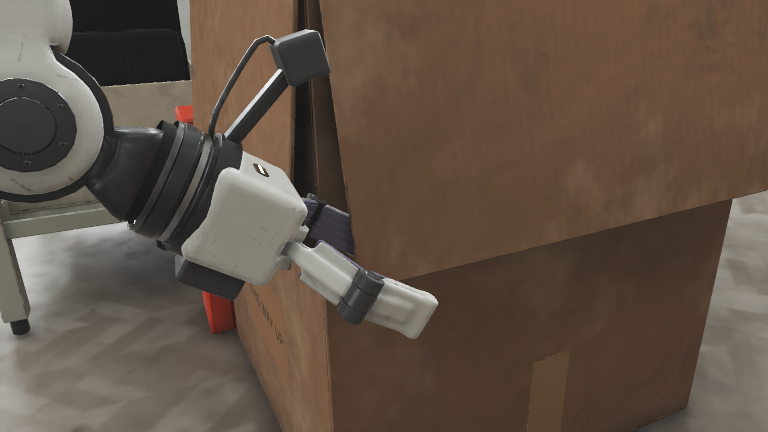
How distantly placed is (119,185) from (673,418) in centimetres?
76.1

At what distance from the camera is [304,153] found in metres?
0.46

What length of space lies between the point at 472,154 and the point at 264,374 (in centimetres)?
50.6

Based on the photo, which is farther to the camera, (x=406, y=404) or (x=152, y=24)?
(x=152, y=24)

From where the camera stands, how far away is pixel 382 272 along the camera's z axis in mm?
420

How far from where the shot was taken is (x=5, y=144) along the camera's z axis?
0.808ft

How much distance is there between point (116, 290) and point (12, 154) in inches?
37.49

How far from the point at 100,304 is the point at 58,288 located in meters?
0.13

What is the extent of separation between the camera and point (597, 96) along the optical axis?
19.27 inches

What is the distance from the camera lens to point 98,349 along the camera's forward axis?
3.075 feet

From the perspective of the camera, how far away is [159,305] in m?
1.06

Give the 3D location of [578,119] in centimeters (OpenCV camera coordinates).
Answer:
(16.0, -7.9, 48.3)

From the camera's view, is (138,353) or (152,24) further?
(152,24)

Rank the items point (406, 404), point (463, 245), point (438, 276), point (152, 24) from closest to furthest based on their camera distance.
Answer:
1. point (463, 245)
2. point (438, 276)
3. point (406, 404)
4. point (152, 24)

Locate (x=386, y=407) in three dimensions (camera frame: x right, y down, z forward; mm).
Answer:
(2, 178, 547)

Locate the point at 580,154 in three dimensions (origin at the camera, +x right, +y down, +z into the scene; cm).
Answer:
(16.3, -5.1, 48.7)

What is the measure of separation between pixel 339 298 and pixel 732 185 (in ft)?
1.48

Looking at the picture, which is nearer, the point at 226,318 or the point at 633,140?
the point at 633,140

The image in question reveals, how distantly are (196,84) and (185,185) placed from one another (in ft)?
1.75

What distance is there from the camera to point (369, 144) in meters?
0.41

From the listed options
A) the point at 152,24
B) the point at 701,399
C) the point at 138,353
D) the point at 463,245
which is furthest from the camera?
the point at 152,24

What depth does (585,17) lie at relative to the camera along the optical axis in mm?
477

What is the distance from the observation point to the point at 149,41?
37.23 inches
